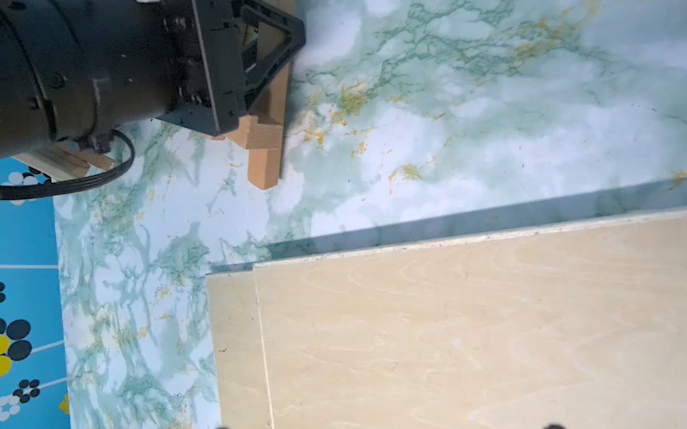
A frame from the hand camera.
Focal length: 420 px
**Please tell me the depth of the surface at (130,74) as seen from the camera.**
around 0.20 m

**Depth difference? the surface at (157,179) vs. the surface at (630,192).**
around 0.24 m

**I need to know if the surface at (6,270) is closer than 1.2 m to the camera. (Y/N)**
Y

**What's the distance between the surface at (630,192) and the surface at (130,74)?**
around 0.22 m

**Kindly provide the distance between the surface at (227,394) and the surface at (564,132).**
around 0.30 m

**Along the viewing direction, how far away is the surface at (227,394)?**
around 0.34 m

